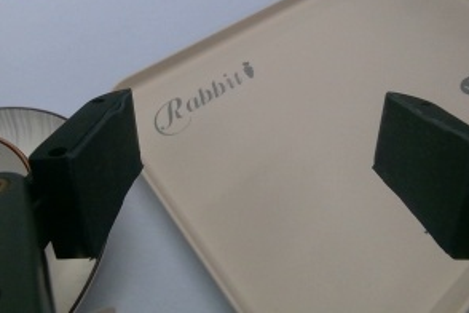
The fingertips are 14 cm off the table.
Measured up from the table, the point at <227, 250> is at 0 cm.
